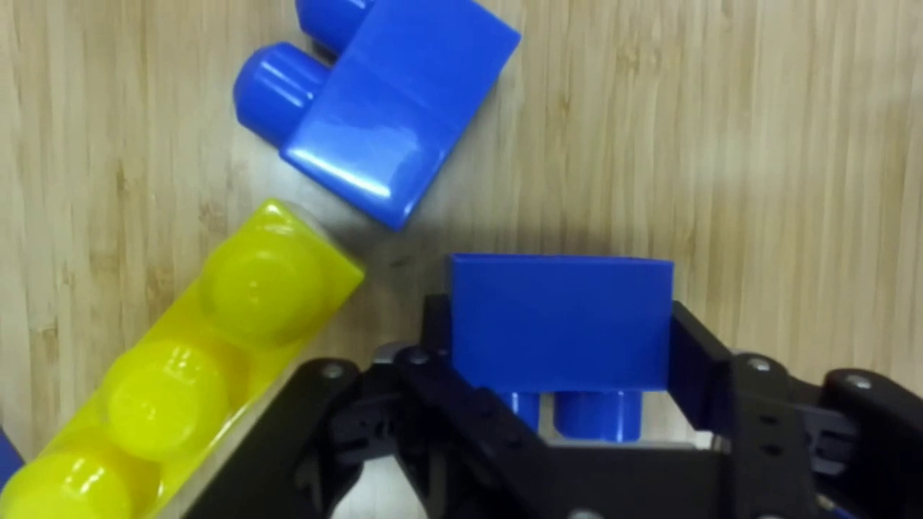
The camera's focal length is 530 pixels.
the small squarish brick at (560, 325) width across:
2 inches
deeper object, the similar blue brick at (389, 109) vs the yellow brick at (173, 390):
the similar blue brick
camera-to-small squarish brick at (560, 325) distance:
5 inches
